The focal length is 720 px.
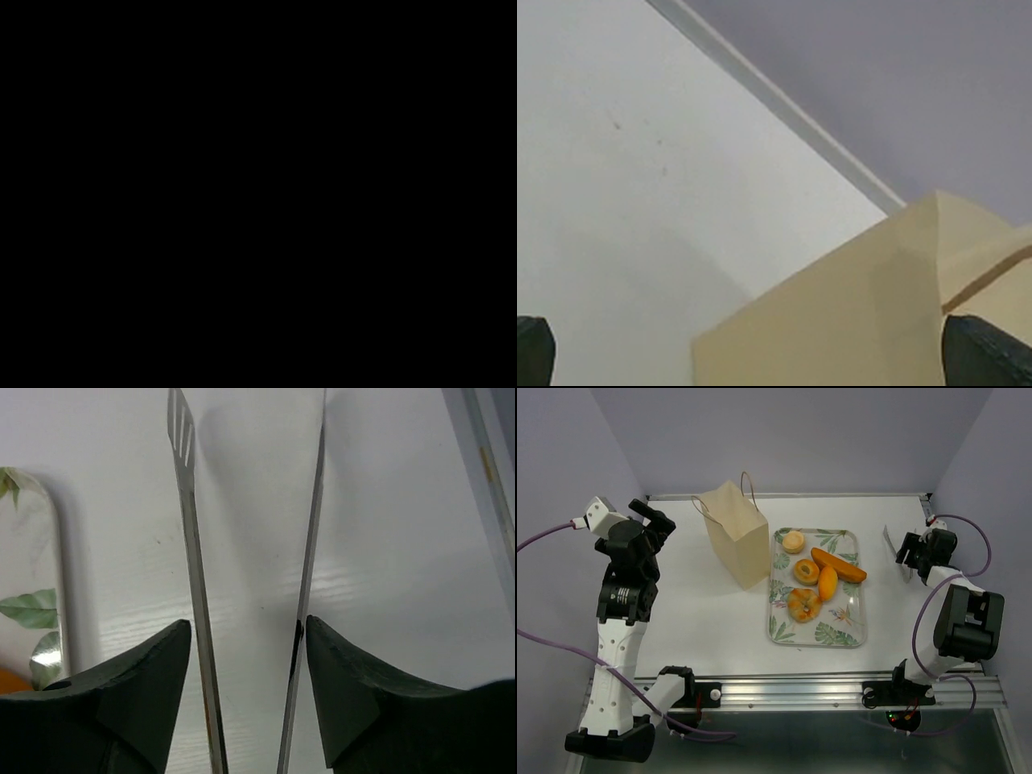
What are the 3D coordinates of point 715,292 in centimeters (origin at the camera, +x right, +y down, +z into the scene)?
(-4.7, 8.0, 57.3)

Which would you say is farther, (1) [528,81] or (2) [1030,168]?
(2) [1030,168]

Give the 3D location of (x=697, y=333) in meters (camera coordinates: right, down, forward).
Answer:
(-0.059, 0.108, 0.548)

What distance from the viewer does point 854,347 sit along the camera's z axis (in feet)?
1.220

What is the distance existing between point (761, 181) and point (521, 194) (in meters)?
0.213

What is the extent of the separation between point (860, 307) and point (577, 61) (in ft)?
1.149

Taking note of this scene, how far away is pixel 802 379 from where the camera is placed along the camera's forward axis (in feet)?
1.339

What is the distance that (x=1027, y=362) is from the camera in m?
0.113

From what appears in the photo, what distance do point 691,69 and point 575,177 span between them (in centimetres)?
16.9

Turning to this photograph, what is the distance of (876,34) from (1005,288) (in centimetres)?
34.9

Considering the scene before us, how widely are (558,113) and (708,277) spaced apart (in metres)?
0.174

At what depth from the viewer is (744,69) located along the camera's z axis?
0.708 metres

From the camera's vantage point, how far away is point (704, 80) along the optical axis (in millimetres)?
666

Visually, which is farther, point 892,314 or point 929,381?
point 892,314

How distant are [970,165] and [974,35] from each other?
137 mm

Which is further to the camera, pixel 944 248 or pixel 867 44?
pixel 867 44

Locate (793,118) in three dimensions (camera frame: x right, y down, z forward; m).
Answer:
(0.018, -0.071, 0.712)

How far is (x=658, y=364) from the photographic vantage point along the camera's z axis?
1.703 ft

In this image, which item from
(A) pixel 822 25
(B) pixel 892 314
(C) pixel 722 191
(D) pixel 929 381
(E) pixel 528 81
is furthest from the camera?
(A) pixel 822 25

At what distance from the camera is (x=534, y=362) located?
0.140m

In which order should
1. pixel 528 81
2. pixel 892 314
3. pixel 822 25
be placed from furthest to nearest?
pixel 822 25 → pixel 528 81 → pixel 892 314

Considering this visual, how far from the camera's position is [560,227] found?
20.76 inches

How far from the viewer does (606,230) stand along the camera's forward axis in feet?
1.793
